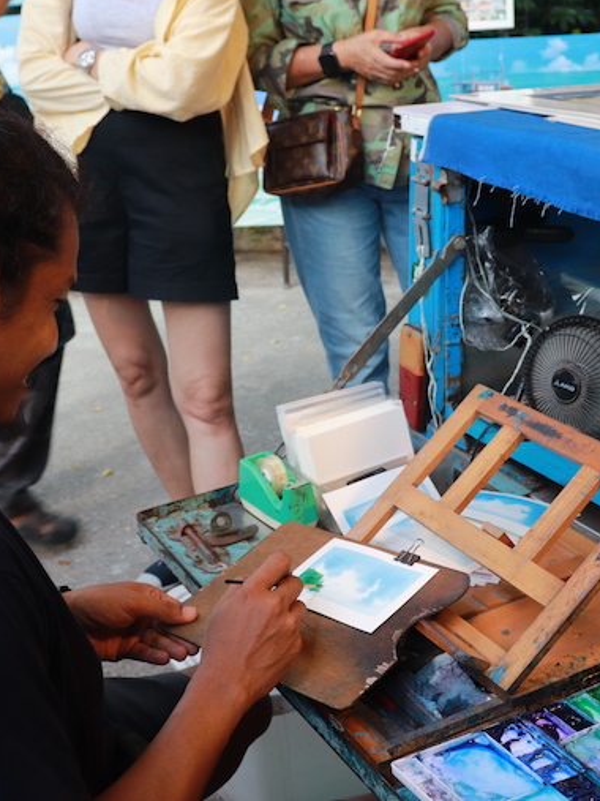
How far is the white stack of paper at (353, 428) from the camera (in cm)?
185.0
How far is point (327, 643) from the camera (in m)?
1.314
